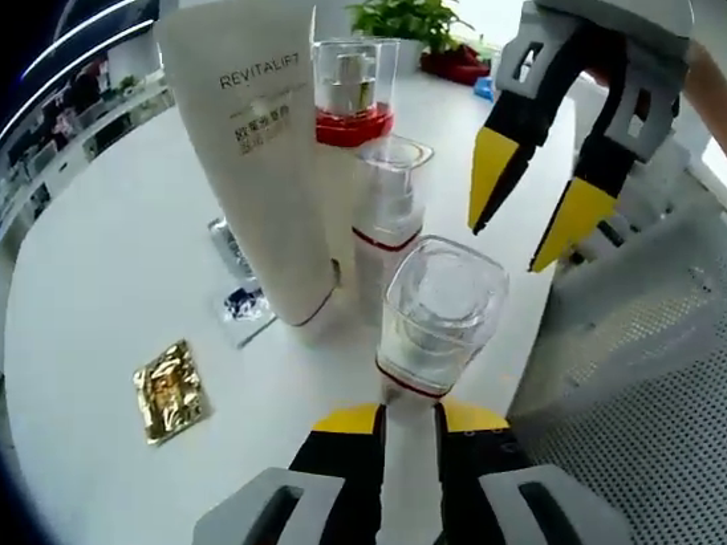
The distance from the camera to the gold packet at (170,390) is 6 inches.
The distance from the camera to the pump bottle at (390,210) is 4 inches.
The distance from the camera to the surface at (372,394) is 6 inches.
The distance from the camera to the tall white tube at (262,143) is 3 inches.
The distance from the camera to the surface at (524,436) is 5 inches.
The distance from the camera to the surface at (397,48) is 26 inches.
